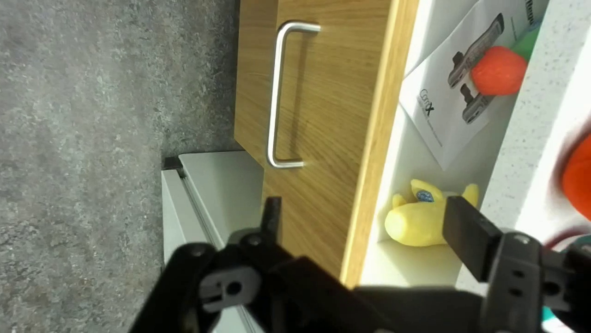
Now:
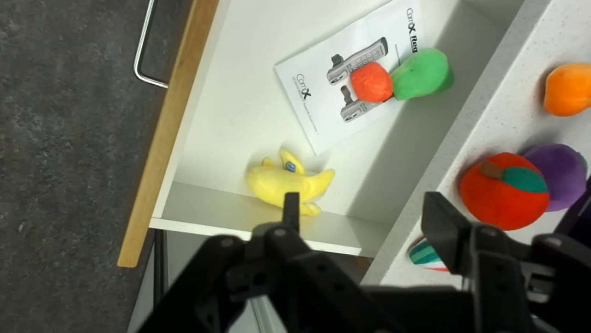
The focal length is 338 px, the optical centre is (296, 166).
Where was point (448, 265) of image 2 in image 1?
on the gripper
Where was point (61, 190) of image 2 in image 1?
[42, 279]
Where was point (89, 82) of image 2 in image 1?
[28, 152]
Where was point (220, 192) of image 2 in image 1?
hidden
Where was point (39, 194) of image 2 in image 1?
[18, 292]
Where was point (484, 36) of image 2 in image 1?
out of view
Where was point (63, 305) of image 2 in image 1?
out of view
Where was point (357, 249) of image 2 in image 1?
hidden
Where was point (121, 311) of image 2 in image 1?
out of view
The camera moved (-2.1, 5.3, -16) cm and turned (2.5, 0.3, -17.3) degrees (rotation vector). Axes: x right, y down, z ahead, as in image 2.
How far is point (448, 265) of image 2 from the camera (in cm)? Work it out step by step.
Match in image 1: it moves with the camera, so can't triangulate
Depth by eye ≈ 13.8 cm
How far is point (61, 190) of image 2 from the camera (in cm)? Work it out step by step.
Match in image 1: (42, 279)
Lens distortion: small
Corrected for the turn = (42, 279) rotated by (-2.5, -0.3, 17.3) degrees = (12, 213)
Shift in x = 12 - 61 = -49 px
Pixels from centre = 12 - 296 = -284 px
Depth = (focal length * move right - pixels from centre * move ahead) / shift = (338 * (-2.1) - (-284) * (-16)) / (-49) = (-709.8 - 4544) / (-49) = -5253.8 / (-49) = 107.2 cm
